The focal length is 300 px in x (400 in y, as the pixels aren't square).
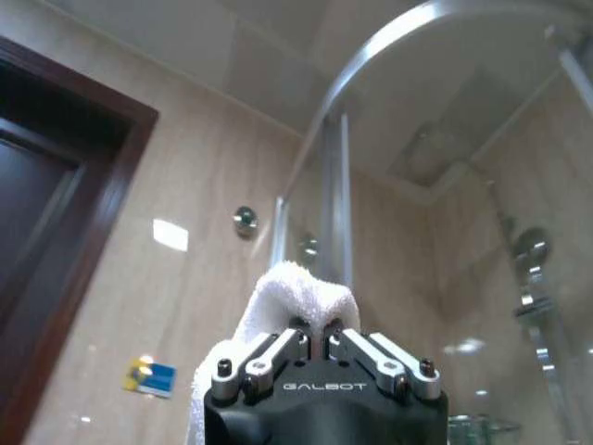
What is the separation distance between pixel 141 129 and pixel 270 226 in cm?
54.1

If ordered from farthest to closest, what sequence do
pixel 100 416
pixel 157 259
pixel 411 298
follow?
pixel 411 298 > pixel 157 259 > pixel 100 416

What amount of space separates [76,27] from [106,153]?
413 mm

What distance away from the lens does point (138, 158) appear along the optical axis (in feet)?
3.437

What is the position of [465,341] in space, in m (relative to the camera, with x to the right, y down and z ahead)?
(0.675, 0.351, 1.217)

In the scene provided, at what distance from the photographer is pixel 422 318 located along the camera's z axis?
1277 mm

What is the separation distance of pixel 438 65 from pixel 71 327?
135.5cm

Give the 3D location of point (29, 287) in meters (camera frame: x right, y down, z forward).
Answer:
(-0.781, 0.133, 0.858)

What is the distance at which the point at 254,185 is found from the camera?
121.5cm

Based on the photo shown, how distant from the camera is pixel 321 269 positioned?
0.687m

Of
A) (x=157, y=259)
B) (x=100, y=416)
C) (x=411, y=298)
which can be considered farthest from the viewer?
(x=411, y=298)

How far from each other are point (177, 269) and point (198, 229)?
134 mm

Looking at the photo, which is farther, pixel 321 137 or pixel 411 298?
pixel 411 298

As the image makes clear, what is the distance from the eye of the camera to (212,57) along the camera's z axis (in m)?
1.232

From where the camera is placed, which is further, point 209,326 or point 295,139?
point 295,139

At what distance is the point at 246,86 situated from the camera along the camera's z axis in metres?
1.297

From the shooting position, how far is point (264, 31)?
3.780 feet

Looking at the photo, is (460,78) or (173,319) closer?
(173,319)

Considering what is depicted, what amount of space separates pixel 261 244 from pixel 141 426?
0.557m

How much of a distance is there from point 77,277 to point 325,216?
697mm

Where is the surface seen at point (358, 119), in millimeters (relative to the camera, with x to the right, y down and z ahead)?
(255, -354, 1321)

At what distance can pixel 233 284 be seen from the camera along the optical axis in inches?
39.55

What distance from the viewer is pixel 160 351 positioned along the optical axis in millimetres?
829
